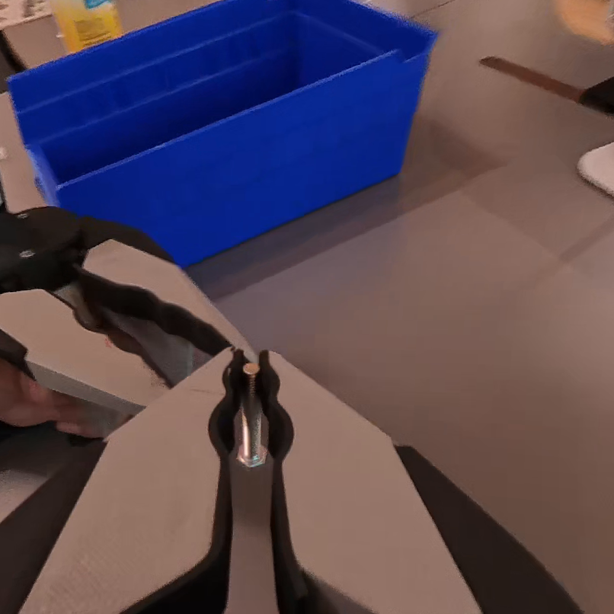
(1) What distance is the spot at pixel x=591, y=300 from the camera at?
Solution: 13.3 inches
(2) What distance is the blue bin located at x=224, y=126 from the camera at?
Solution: 13.0 inches
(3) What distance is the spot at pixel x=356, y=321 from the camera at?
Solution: 13.3 inches
